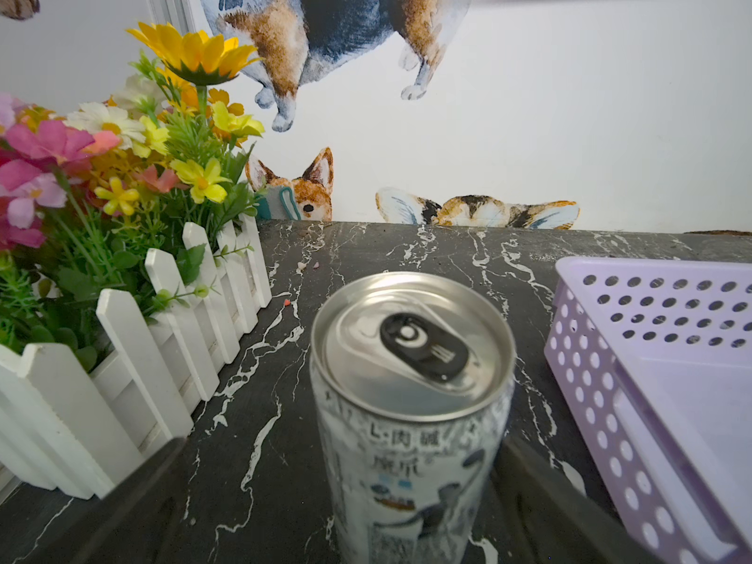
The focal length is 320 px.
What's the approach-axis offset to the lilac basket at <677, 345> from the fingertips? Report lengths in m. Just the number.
0.131
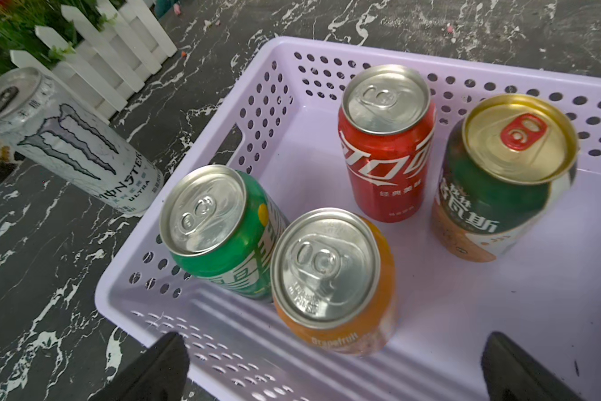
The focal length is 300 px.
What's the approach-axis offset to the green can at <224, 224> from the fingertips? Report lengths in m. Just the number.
0.078
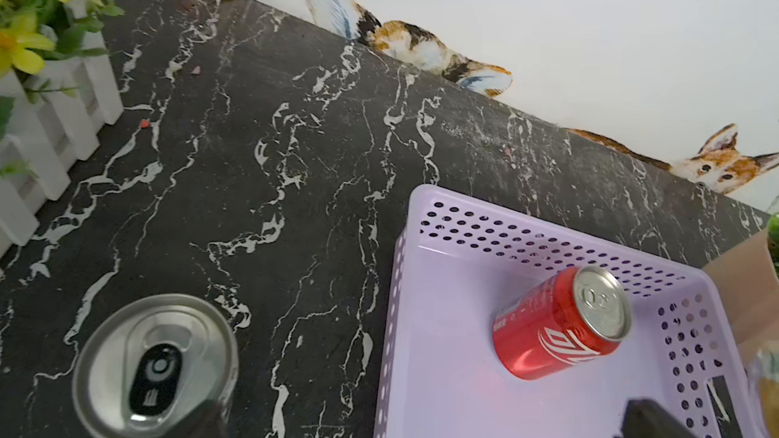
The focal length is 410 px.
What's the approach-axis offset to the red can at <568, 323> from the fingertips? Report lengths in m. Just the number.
0.169
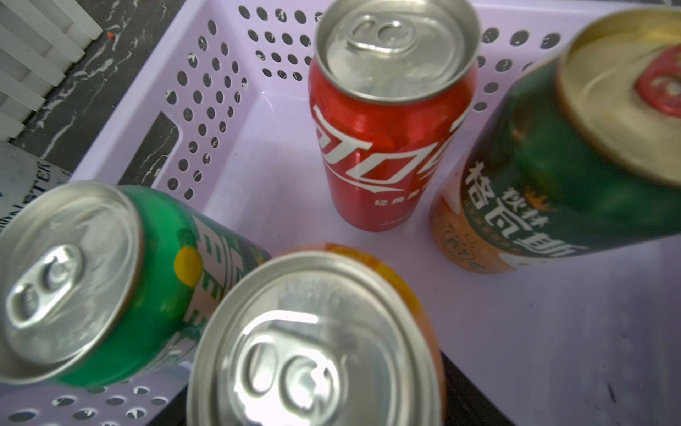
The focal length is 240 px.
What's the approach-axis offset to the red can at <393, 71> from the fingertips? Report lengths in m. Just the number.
0.029
